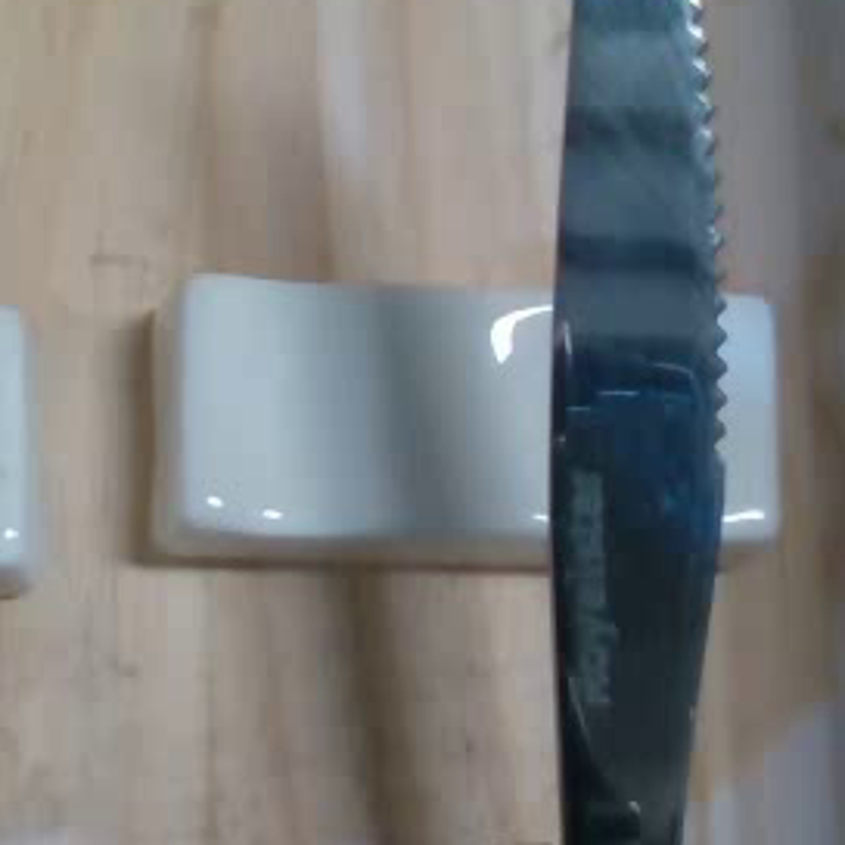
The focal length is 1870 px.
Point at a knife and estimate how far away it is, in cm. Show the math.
Pixel: (641, 436)
Endpoints: (551, 444), (719, 444)
Apparent span = 719 − 551 = 168 px
Real span ≈ 1.5 cm
Depth = focal length × real span / apparent span = 1870 × 1.5 / 168 = 16.7 cm
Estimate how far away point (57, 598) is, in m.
0.233
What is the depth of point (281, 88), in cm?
24.6
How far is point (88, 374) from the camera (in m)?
0.237
